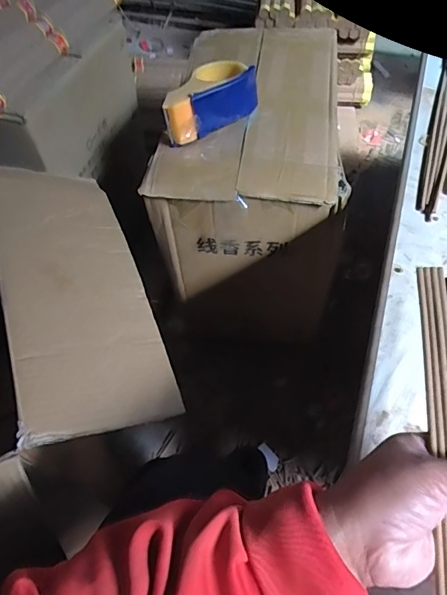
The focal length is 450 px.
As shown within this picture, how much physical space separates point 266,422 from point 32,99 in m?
0.650

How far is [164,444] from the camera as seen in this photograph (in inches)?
31.54

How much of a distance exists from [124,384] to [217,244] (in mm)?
284

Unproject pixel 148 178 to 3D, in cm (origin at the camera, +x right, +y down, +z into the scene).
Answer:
(-10.1, -16.1, 60.3)

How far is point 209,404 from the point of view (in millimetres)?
836

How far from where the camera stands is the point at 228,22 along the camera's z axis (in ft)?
5.177

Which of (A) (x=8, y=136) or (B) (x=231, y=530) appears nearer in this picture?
(B) (x=231, y=530)

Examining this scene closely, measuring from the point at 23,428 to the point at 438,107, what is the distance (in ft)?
2.060

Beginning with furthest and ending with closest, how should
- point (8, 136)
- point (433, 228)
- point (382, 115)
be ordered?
point (382, 115) > point (8, 136) > point (433, 228)

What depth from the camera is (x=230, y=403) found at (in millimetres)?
838

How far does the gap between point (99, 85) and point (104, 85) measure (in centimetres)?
1.4

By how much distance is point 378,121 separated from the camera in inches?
50.46

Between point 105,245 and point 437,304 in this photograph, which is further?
point 105,245

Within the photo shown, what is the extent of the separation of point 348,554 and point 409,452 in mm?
66

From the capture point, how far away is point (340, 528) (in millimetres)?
241

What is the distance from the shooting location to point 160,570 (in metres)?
0.245

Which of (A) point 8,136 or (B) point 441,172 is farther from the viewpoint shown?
(A) point 8,136

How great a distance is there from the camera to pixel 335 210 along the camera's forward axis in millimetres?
599

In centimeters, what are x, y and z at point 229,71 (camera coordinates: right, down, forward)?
(0.9, -33.5, 66.0)

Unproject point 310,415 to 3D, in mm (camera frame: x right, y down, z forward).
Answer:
(159, 216, 816)

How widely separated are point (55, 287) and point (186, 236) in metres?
0.230

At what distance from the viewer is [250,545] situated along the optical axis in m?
0.247

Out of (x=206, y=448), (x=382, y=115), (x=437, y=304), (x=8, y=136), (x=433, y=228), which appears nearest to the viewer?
(x=437, y=304)
